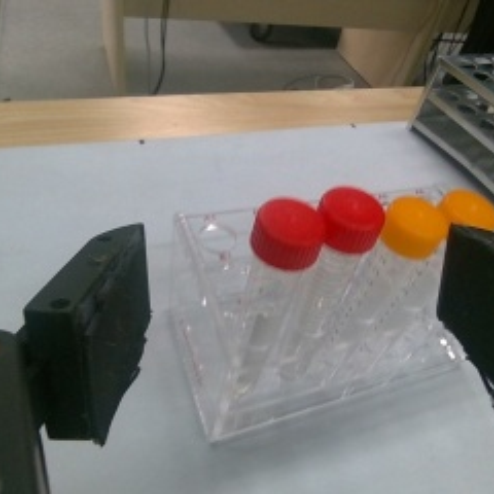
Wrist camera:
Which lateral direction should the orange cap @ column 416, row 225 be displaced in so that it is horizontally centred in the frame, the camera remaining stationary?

left

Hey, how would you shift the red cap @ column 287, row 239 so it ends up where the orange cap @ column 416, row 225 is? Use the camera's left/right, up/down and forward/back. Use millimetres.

44 millimeters to the right, then 5 millimeters up, then 23 millimeters forward

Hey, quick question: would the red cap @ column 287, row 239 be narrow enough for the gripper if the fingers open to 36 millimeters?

yep

